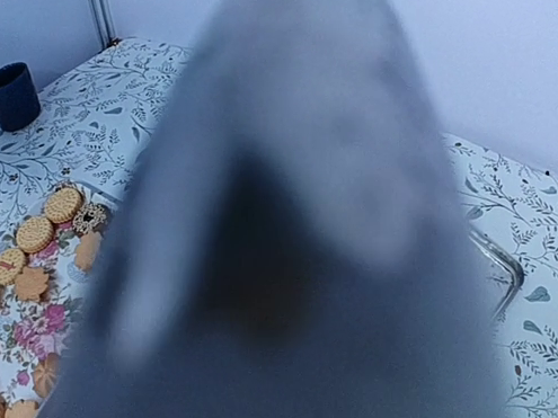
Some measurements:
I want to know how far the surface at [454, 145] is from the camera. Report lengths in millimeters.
467mm
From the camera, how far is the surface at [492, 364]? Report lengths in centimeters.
28.0cm
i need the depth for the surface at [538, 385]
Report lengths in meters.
0.261m
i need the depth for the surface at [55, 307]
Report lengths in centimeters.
32.4cm
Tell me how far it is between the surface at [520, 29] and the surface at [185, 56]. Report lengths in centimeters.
54.7cm
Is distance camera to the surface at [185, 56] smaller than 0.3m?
No
